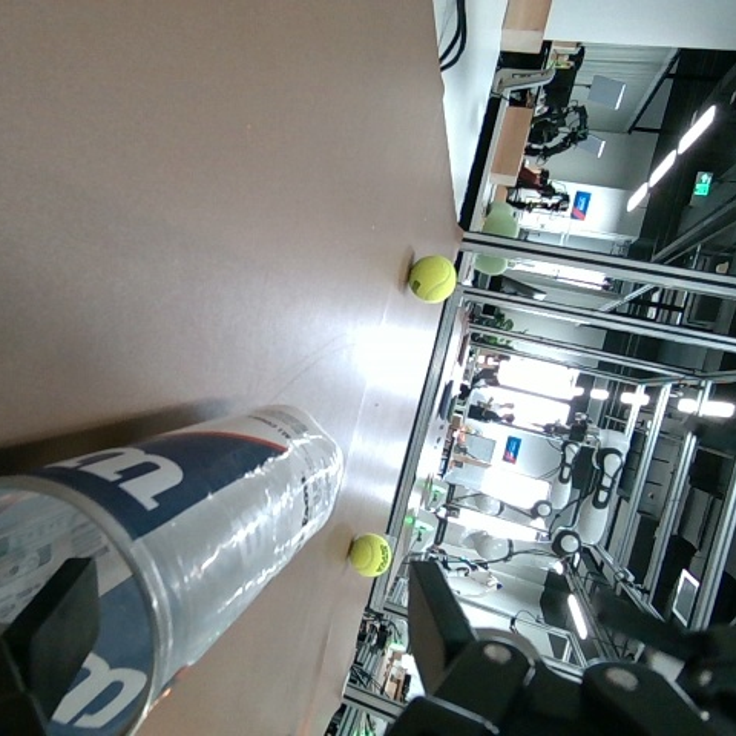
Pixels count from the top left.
What translation, sideways and vertical only, points the jaws at the can (millimeters)? Roughly is fine. Return JSON. Use signs: + is right and down. Answer: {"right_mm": -19, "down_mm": -21}
How far should the end effector advance along its axis to be level with the can (millimeters)? Roughly is fine. Return JSON. Answer: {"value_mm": 5}
